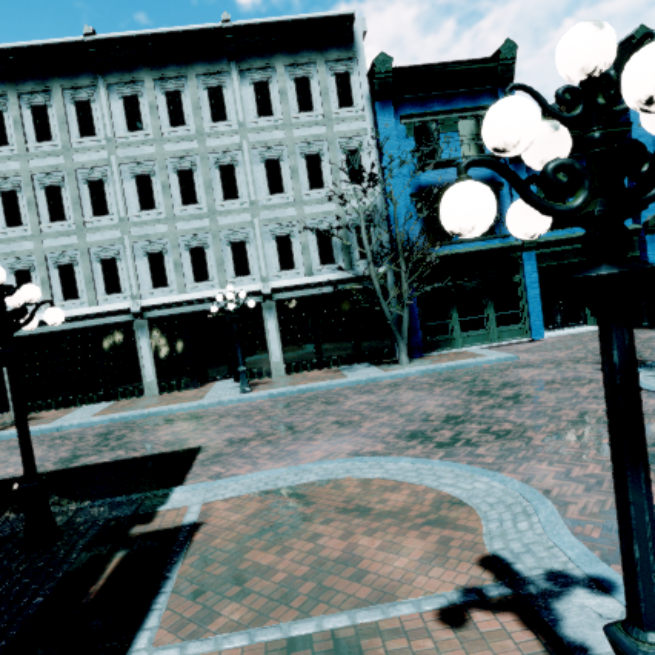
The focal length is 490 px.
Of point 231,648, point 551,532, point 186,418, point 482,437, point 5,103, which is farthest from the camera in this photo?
point 5,103

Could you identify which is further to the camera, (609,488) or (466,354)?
(466,354)

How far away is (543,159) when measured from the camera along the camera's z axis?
2583 millimetres

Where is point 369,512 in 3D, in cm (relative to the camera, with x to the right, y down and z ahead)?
(53, 236, 626)

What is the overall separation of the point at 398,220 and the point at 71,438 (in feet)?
44.6

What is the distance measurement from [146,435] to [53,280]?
944cm

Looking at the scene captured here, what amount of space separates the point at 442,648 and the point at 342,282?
16.3m

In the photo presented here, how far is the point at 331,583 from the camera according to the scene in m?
4.68

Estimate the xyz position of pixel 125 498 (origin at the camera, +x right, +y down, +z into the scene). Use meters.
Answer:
(-3.22, 2.72, 7.69)

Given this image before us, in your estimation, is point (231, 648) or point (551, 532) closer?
point (231, 648)

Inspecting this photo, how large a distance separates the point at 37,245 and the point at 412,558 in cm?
1861

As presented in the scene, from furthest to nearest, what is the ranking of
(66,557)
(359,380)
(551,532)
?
(359,380) → (66,557) → (551,532)

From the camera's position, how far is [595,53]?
2151 millimetres

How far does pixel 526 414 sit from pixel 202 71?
16944 mm

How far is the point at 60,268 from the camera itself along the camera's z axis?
60.9 feet

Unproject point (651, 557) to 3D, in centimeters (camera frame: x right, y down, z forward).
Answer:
(148, 105, 229)

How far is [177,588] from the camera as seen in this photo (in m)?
4.95

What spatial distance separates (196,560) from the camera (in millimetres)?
5481

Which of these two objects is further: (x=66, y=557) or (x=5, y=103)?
(x=5, y=103)

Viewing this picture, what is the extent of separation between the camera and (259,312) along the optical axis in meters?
19.4

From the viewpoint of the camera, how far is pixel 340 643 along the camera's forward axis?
12.7ft

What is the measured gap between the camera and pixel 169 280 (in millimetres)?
19014

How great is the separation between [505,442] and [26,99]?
20.2 metres
